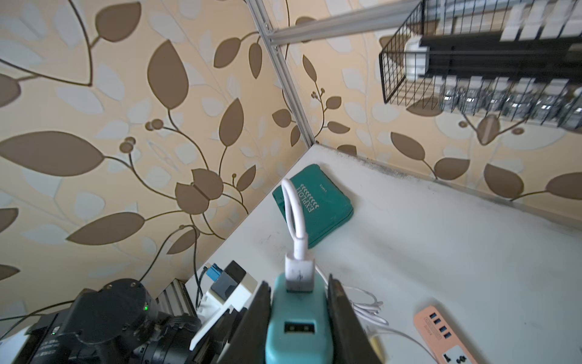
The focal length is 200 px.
The vector from the spot at pixel (164, 46) to the teal charger at pixel (299, 318) has a length of 0.668 metres.
The spot at pixel (195, 99) and the spot at pixel (314, 110) are 0.403 metres apart.
Of the teal charger at pixel (299, 318) and the spot at pixel (195, 99), the more remote from the camera is the spot at pixel (195, 99).
In camera coordinates, the spot at pixel (163, 33) has a depth of 0.513 metres.
